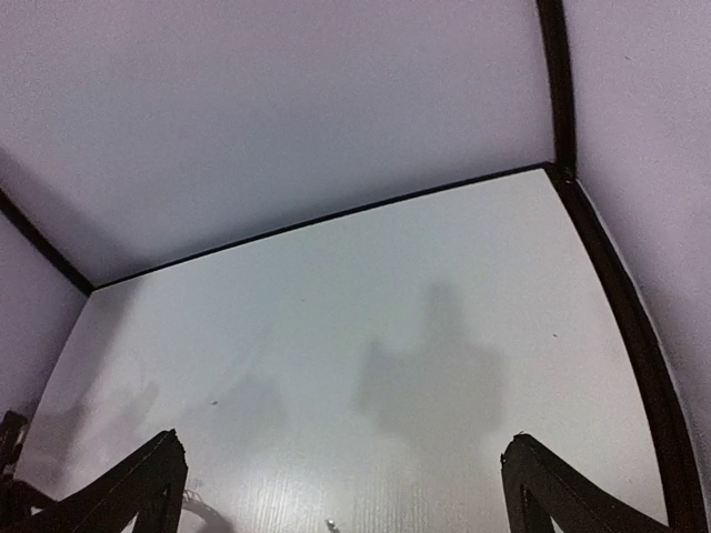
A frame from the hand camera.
From the spot at pixel x=592, y=154, how far is the spot at pixel x=149, y=116? [mm]
702 mm
Can you tell if the spot at pixel x=107, y=281 is closer to the camera than the spot at pixel x=592, y=154?
no
Depth order question: does the spot at pixel x=597, y=119 come after the spot at pixel x=149, y=116 going away from the camera?
no
Give me the direct distance from the spot at pixel x=84, y=406 to the spot at pixel x=107, y=281. [mm]
450 mm
is the spot at pixel x=322, y=303 further away than 220 mm from cam
yes
Estimate the camera's range to the spot at pixel x=84, y=406. [mm]
588 mm
Depth estimate for the spot at pixel x=369, y=142, please. [mm]
578 mm
